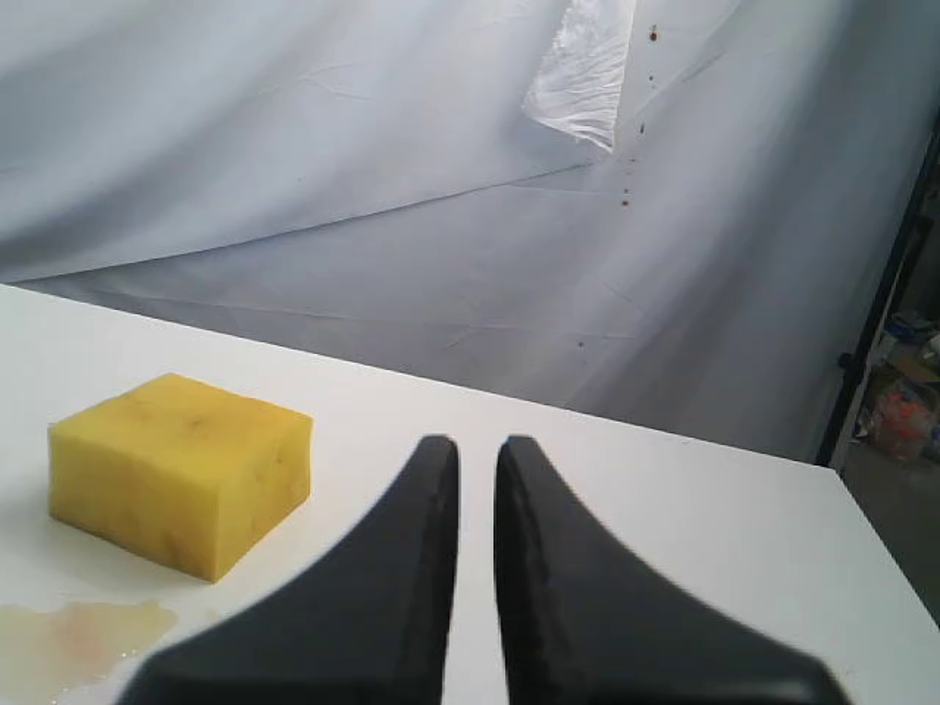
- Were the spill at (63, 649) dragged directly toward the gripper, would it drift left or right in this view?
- Right.
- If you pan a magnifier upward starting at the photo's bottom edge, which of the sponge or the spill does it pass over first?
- The spill.
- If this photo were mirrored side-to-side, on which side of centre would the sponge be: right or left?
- Right.
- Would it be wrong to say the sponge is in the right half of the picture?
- Yes.
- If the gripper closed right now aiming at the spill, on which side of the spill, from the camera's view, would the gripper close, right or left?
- Right.
